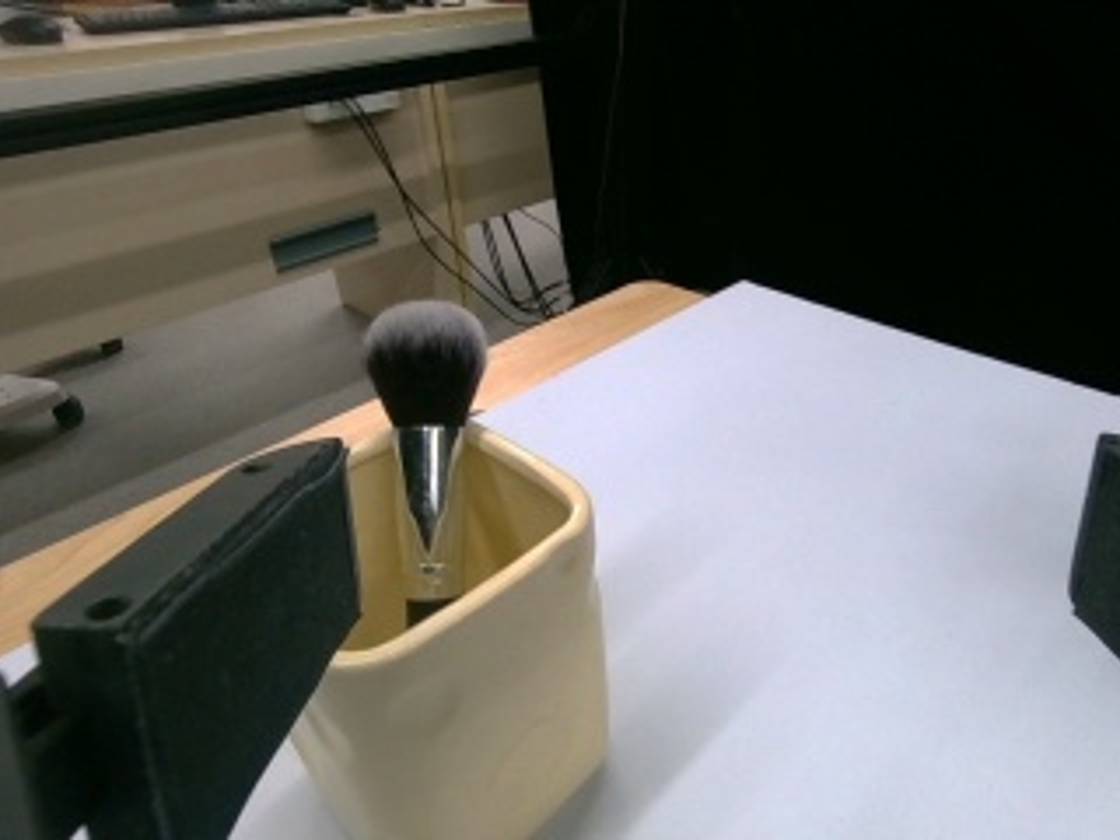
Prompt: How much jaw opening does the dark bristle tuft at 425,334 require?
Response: 3.2 cm.

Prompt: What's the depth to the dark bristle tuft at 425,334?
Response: 21.3 cm.

